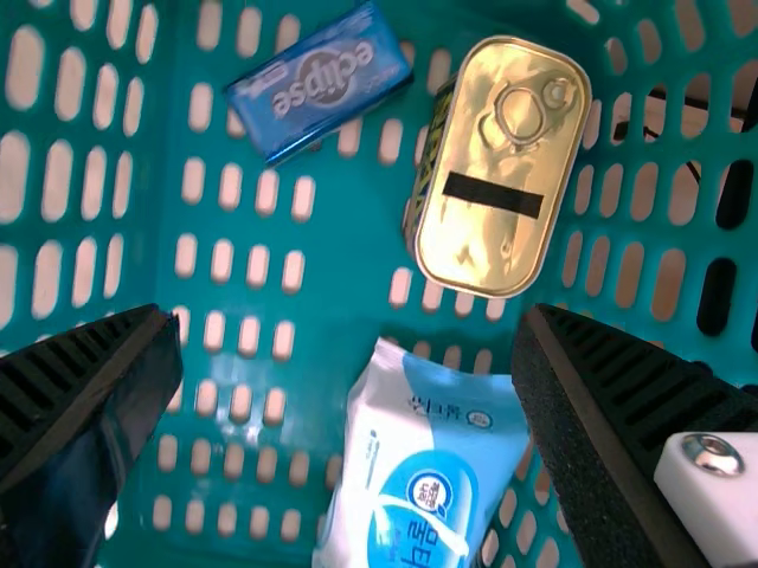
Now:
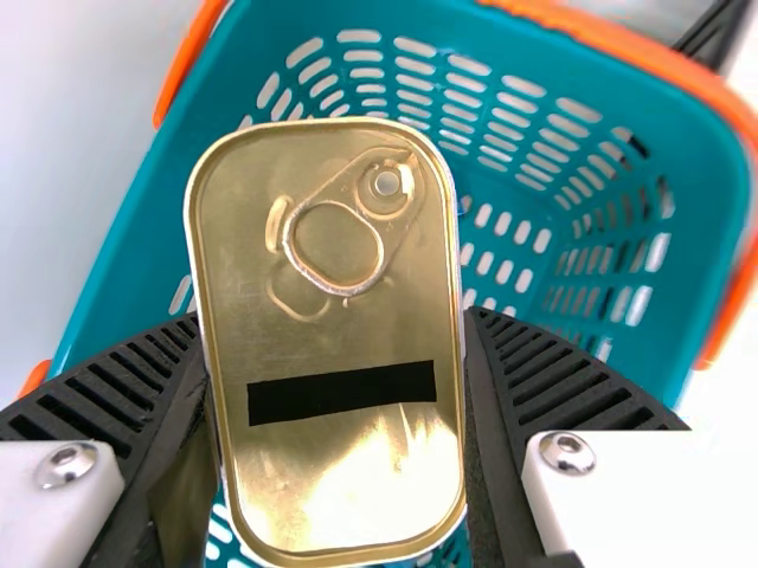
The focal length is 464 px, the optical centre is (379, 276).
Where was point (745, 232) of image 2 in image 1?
out of view
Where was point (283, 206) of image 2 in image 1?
moved
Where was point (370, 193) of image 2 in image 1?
moved
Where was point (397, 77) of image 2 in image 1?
out of view
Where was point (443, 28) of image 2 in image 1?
out of view
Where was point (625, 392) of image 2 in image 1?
on the gripper
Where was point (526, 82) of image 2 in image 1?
out of view
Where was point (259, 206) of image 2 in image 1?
moved
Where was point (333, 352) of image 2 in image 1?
moved
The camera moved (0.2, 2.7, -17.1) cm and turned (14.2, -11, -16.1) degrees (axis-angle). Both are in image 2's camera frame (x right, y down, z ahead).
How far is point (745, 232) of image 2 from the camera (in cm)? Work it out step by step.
Match in image 1: out of view, so can't triangulate
Estimated depth ≈ 18.9 cm
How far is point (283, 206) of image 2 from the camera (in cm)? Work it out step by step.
Match in image 1: it moved, so can't triangulate
Estimated depth ≈ 9.9 cm
